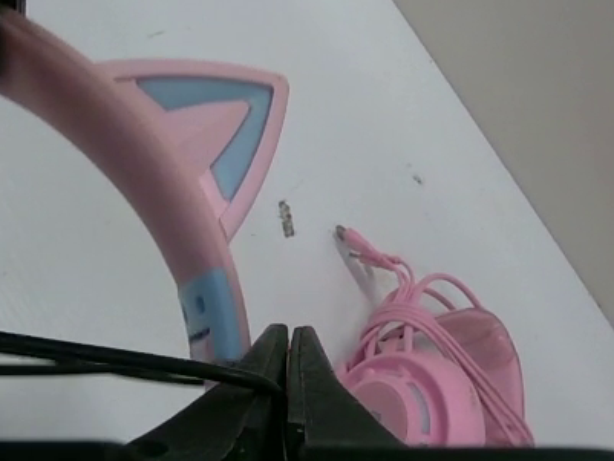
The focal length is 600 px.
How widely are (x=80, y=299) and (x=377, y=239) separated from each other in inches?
9.87

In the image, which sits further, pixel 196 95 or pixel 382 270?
pixel 382 270

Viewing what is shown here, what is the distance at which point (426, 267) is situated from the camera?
53.0 centimetres

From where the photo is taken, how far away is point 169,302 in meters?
0.383

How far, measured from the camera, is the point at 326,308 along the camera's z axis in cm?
45.1

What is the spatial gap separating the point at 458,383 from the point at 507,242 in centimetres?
29.7

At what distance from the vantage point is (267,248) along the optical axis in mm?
444

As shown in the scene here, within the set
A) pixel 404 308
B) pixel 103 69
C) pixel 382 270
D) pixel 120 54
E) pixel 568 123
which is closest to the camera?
pixel 103 69

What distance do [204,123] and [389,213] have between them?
1.299 ft

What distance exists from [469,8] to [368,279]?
324 millimetres

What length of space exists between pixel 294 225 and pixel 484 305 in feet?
0.682

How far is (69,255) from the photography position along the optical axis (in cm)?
36.1

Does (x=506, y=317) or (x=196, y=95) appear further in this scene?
(x=506, y=317)

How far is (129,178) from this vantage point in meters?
0.139

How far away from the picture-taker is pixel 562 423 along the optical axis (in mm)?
545

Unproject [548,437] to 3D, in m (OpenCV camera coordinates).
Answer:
(0.218, 0.187, 0.528)

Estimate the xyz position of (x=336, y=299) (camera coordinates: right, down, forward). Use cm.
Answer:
(2.2, 5.3, 45.9)

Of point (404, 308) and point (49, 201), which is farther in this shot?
point (404, 308)

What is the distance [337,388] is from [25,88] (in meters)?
0.099

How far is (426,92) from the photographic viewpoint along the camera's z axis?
0.642m

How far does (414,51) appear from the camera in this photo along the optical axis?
661 mm

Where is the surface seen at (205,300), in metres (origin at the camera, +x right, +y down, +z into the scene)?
(-0.023, 0.016, 0.139)

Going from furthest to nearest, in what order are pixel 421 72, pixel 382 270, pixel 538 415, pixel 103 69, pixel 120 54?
pixel 421 72 > pixel 538 415 > pixel 382 270 > pixel 120 54 > pixel 103 69
